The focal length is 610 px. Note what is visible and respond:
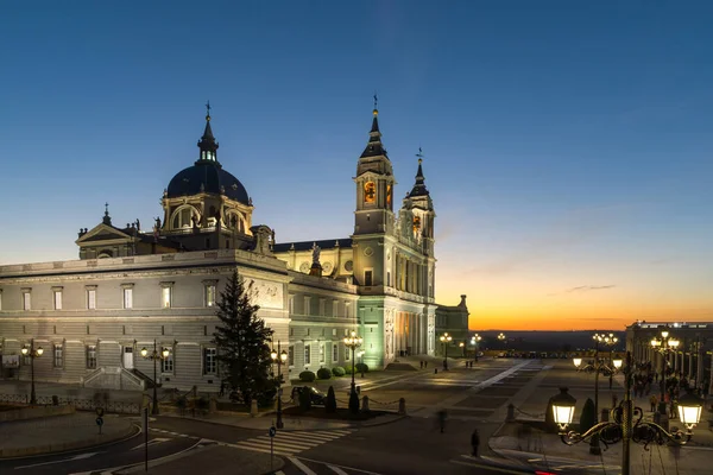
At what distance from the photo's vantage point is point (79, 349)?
57.7 meters

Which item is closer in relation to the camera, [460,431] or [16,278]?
[460,431]

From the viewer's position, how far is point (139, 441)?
30.6 m

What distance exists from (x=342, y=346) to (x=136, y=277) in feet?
101

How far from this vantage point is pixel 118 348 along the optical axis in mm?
55500

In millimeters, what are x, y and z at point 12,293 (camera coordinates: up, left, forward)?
(-5815, 35438, 62344)

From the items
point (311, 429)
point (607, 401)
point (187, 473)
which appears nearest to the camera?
point (187, 473)

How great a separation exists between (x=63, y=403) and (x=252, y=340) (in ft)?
47.3

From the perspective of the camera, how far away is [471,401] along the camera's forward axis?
155 feet

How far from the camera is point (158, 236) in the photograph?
7506 centimetres

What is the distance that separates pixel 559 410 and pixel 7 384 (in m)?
58.9

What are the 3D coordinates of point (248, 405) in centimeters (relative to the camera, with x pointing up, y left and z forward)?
(-1131, 724, 4072)

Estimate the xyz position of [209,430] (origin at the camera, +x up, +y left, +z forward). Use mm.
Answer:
(-10719, 8146, 33594)

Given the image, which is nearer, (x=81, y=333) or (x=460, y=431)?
(x=460, y=431)

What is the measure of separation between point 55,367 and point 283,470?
144 ft

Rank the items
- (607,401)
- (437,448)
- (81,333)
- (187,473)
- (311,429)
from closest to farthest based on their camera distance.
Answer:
(187,473)
(437,448)
(311,429)
(607,401)
(81,333)

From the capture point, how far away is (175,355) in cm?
5300

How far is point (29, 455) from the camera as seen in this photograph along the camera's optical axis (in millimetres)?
26781

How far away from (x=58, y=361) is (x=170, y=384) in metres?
14.3

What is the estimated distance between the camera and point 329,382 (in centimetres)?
6253

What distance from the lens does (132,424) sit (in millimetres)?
34594

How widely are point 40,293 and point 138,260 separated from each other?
13.5 m

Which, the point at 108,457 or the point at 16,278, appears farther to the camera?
the point at 16,278
